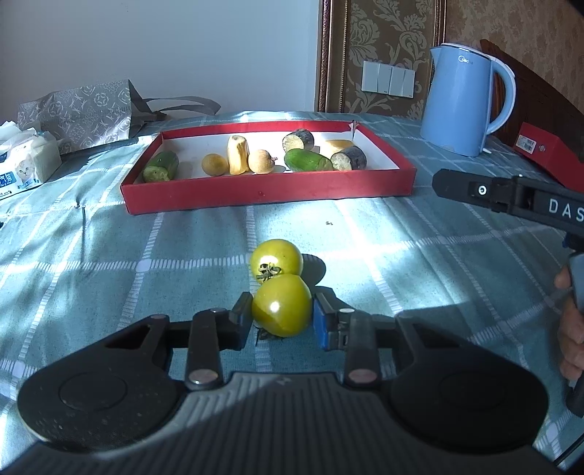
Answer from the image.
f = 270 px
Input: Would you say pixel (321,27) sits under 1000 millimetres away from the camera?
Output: Yes
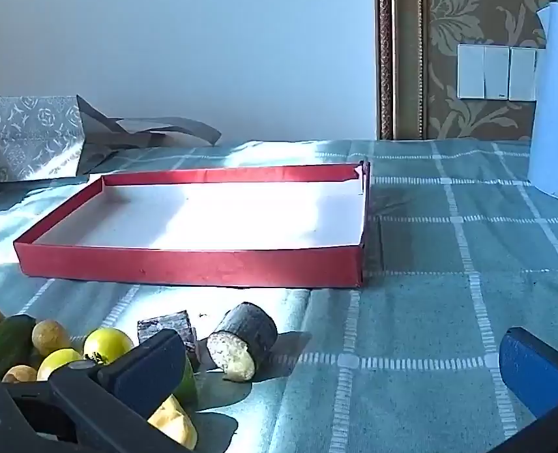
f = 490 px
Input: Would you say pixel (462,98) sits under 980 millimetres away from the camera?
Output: Yes
